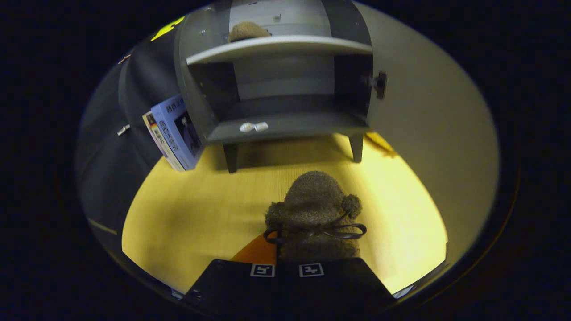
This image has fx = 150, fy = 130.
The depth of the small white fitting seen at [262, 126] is 10.0 inches.
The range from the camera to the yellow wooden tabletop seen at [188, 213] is 9.8 inches.
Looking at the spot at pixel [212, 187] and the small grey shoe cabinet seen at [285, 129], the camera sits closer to the small grey shoe cabinet seen at [285, 129].
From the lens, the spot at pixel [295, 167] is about 13.1 inches away.
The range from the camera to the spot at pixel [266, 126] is 9.9 inches.
